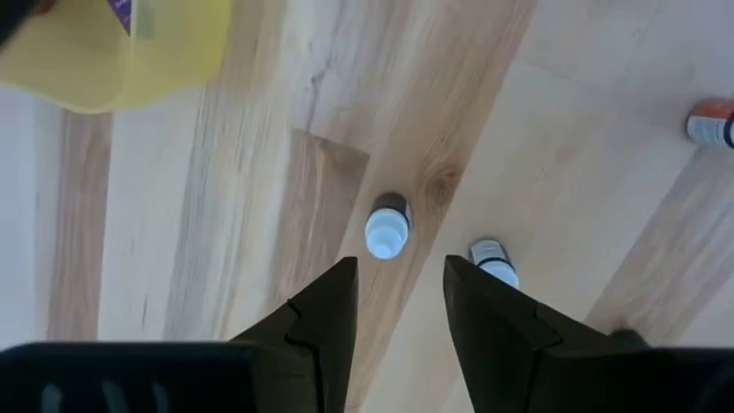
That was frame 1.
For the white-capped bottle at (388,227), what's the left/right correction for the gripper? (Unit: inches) 0.1 inches to the left
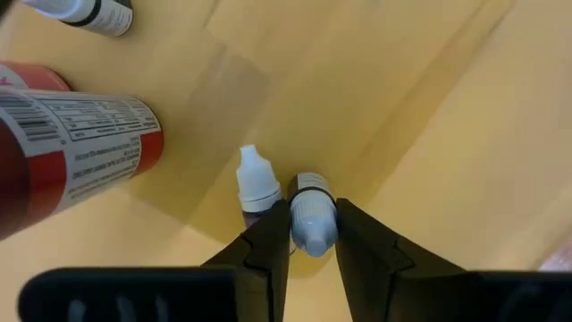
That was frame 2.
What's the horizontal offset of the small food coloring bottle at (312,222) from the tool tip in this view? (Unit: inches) 0.1 inches to the left
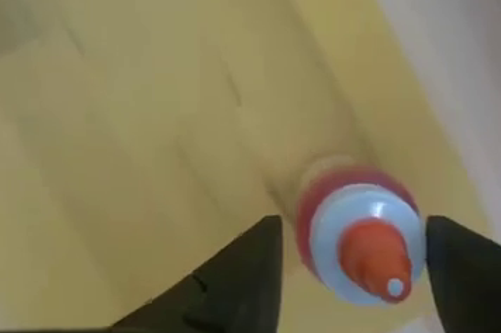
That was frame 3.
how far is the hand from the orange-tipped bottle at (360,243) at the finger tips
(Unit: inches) 0.2 inches
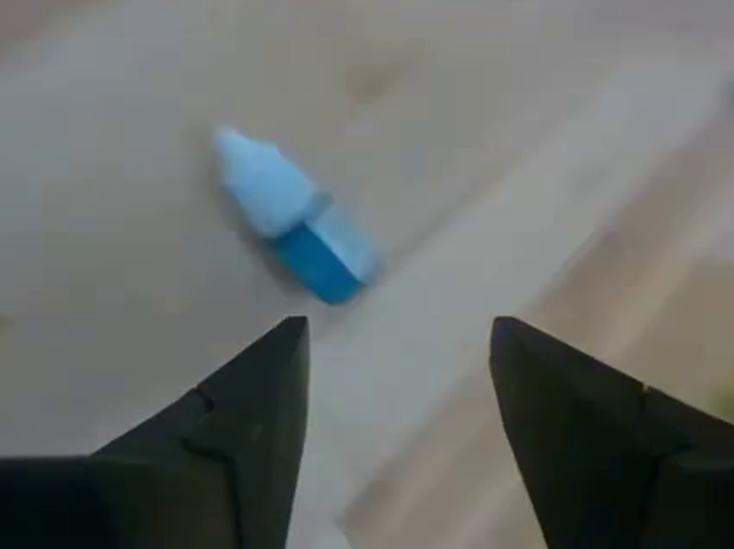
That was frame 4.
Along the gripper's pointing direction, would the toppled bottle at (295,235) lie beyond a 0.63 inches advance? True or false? true
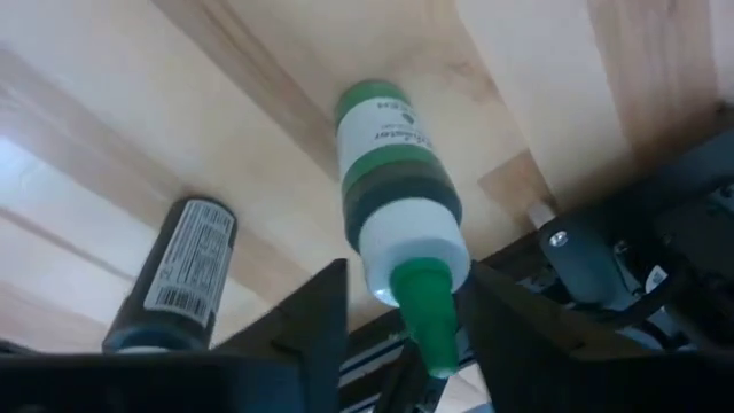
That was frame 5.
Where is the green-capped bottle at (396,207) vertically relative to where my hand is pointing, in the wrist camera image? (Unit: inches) 0.9 inches up
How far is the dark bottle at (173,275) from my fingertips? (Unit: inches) 3.6 inches
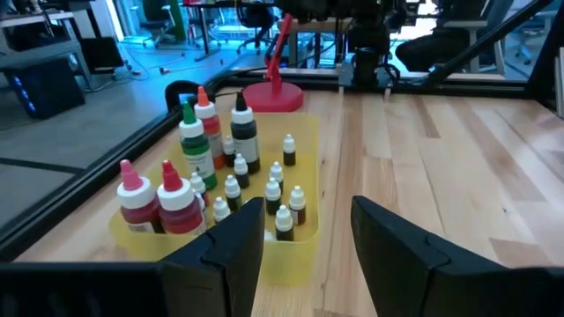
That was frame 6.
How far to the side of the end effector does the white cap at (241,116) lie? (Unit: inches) 2.6 inches to the left
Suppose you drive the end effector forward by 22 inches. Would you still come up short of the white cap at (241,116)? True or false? false
